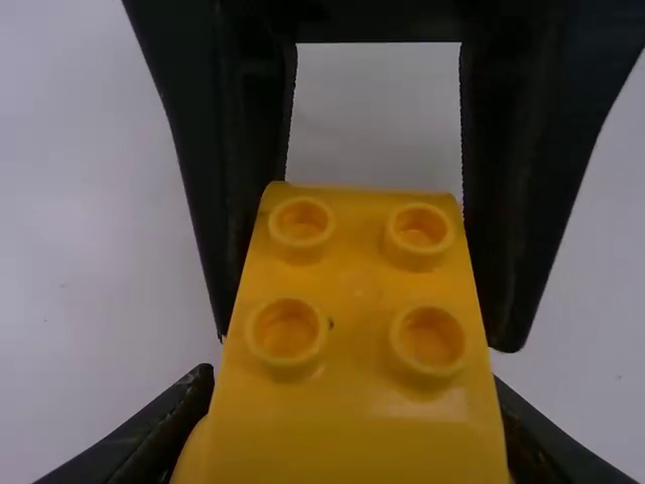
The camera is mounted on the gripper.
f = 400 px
| pixel <595, 431> z-depth | 9.8 cm |
| d(pixel <198, 272>, pixel <119, 359>) | 3.1 cm |
| pixel <119, 359> depth value | 10.3 cm |
| pixel <37, 468> depth (from camera) | 8.8 cm |
| pixel <101, 465> distance from viewpoint | 5.3 cm |
| real distance pixel <37, 468> to pixel <595, 431> | 13.3 cm |
| camera-to-pixel <65, 338> distance | 10.5 cm |
